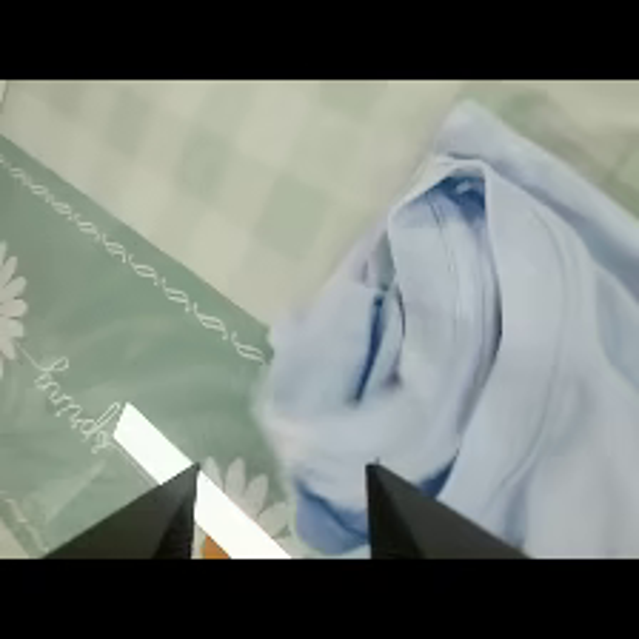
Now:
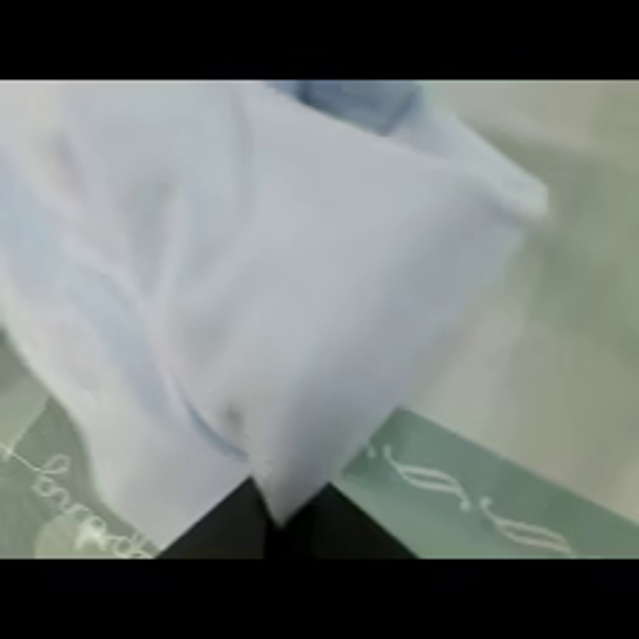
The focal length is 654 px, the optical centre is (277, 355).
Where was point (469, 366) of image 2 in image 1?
out of view
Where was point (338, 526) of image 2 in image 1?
on the gripper
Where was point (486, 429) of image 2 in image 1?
out of view
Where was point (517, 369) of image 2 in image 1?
out of view
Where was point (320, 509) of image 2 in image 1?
on the gripper
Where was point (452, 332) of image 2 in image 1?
out of view
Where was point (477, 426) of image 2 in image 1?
out of view
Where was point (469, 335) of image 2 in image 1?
out of view
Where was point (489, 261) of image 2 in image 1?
out of view
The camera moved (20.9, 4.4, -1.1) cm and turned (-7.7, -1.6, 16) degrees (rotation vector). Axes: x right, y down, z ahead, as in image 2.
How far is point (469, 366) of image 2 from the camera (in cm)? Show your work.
Same point in image 1: out of view, so can't triangulate
Depth ≈ 17.8 cm
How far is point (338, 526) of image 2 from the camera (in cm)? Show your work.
Same point in image 1: it moves with the camera, so can't triangulate
Depth ≈ 14.7 cm
